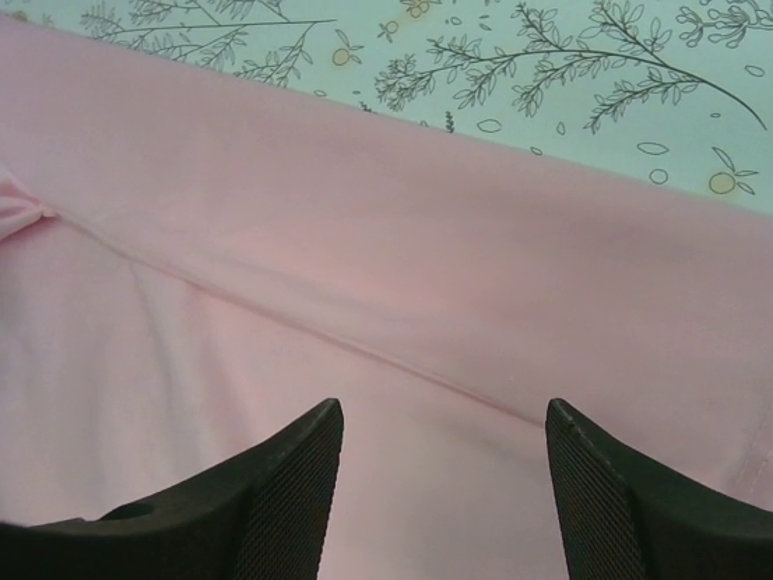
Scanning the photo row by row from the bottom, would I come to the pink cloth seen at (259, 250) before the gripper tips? No.
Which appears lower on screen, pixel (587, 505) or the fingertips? Pixel (587, 505) is lower in the image.
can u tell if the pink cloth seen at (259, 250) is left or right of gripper I'm going with left.
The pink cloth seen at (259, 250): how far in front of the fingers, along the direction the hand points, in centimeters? Still 12 centimeters.
